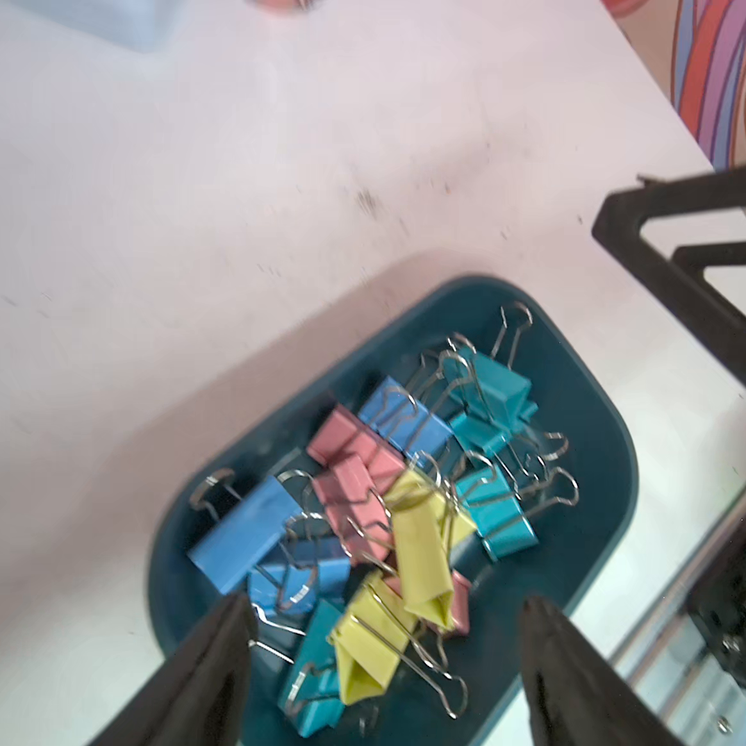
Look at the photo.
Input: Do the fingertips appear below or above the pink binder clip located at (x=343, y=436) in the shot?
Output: Below.
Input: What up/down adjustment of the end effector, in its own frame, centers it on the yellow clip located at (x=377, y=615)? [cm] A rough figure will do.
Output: Down: 12 cm.
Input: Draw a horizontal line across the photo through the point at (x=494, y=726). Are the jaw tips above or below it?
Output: Above.
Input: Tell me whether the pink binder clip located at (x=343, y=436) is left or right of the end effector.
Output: Left.
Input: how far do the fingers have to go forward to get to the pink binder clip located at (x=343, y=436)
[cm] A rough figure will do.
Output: 15 cm.
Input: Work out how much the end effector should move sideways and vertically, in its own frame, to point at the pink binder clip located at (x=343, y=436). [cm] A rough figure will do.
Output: Left: 2 cm; down: 5 cm.
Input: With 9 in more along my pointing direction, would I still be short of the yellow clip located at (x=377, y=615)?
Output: No.
